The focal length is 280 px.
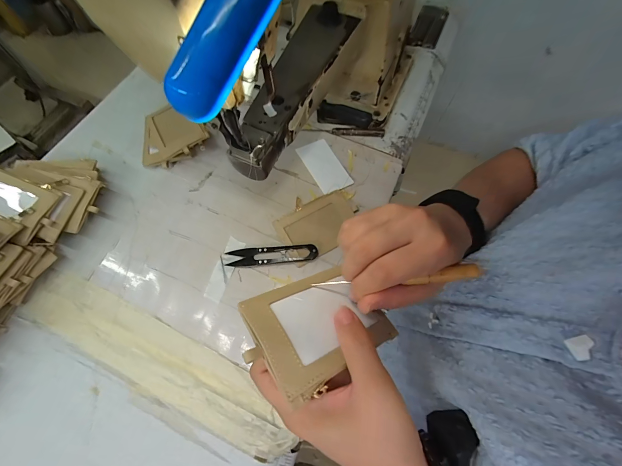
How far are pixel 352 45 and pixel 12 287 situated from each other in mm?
504

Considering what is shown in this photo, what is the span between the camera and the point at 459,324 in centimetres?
24.7

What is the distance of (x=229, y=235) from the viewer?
1.291ft

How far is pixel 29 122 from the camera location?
4.245ft

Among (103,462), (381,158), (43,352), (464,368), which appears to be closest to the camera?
(464,368)

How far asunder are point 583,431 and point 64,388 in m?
0.460

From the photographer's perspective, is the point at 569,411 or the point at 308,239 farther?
the point at 308,239

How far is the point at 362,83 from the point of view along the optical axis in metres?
0.443

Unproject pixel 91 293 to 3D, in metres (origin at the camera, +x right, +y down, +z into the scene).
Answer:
(-0.277, 0.076, 0.356)

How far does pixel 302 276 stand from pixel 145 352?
0.205 metres

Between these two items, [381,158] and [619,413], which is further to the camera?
[381,158]

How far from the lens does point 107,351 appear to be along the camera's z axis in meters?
0.330

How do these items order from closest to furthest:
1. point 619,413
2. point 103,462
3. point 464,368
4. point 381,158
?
point 619,413 < point 464,368 < point 103,462 < point 381,158

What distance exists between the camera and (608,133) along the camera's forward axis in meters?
0.252

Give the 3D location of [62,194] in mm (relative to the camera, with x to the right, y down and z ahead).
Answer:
(-307, -48, 350)

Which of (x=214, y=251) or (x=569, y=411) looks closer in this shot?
(x=569, y=411)

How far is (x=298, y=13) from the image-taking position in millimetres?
380

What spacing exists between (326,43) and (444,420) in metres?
0.390

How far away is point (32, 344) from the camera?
33.2 cm

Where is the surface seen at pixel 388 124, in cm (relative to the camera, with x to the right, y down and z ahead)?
(13.1, -18.5, 48.1)

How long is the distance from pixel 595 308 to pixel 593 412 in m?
0.067

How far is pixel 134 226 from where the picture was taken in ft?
1.284

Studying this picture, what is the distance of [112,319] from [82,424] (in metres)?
0.108
